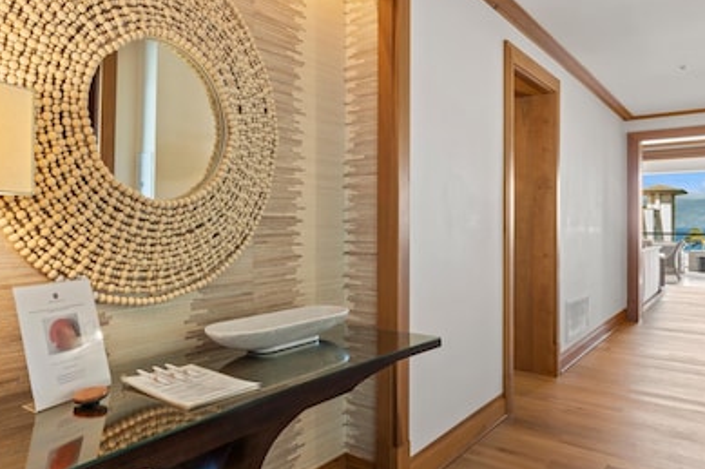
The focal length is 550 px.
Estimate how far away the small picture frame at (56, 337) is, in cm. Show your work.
Edge pixels: (49, 282), (70, 400)
True size ≈ 28.1 cm
Size in pixels = sqrt((70 - 49)^2 + (400 - 282)^2) = 120 px
Distance from the camera = focal length * true size / size in pixels = 550 * 28.1 / 120 = 128.8 cm
